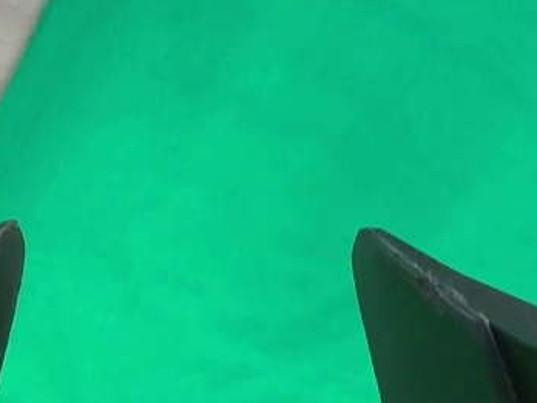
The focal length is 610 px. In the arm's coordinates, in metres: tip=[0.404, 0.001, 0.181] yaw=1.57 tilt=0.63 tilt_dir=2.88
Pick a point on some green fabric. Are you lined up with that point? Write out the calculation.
Green fabric: pixel (340, 11)
Going straight down, the gripper lands at: (133, 110)
Offset right in the image ≈ 0.111 m
Offset up in the image ≈ 0.049 m
Image right, in the arm's axes = (cos(yaw), sin(yaw)) = (cos(1.57), sin(1.57)) = (0.001, 1.000)
Image up, in the arm's axes = (-sin(yaw), cos(yaw)) = (-1.000, 0.001)
Move = offset right * image right + offset up * image up = 0.111 * (0.001, 1.000) + 0.049 * (-1.000, 0.001) = (-0.049, 0.111) m
Goal = tip + move = (0.404, 0.001) + (-0.049, 0.111) = (0.355, 0.112) m
Distance to move = sqrt((-0.049)^2 + 0.111^2) = 0.121 m
Lined up (within 0.02 m)? 0.121 >= 0.02, so no
